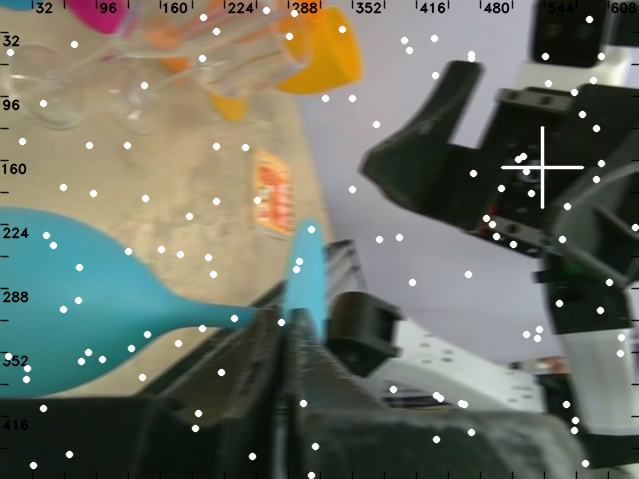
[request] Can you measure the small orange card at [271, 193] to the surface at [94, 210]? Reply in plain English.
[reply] The distance of the small orange card at [271, 193] from the surface at [94, 210] is about 0.271 m.
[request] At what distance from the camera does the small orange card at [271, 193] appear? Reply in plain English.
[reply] The range from the camera to the small orange card at [271, 193] is 0.609 m.
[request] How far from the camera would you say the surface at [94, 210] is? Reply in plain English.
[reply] The surface at [94, 210] appears at a camera distance of 0.370 m.
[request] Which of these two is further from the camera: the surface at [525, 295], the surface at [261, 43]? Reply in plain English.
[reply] Seen from the camera, of the surface at [525, 295] and the surface at [261, 43] the further one is the surface at [525, 295].
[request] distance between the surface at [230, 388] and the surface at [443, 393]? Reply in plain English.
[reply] The real-world distance between the surface at [230, 388] and the surface at [443, 393] is approximately 0.466 m.
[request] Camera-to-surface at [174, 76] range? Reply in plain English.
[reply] The surface at [174, 76] is at a depth of 0.471 m.
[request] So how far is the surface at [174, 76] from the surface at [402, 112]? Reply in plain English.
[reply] The actual distance between the surface at [174, 76] and the surface at [402, 112] is close to 0.369 m.
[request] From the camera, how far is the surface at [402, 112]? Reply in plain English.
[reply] Relative to the camera, the surface at [402, 112] sits at a depth of 0.708 m.
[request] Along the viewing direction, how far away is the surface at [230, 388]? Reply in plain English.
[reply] The camera sees the surface at [230, 388] at a depth of 0.081 m.
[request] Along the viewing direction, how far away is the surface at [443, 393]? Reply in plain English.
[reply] Along the camera's viewing axis, the surface at [443, 393] is 0.498 m out.
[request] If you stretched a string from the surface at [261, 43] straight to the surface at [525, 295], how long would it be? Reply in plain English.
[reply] Measured in 3D, the distance from the surface at [261, 43] to the surface at [525, 295] is 0.592 m.
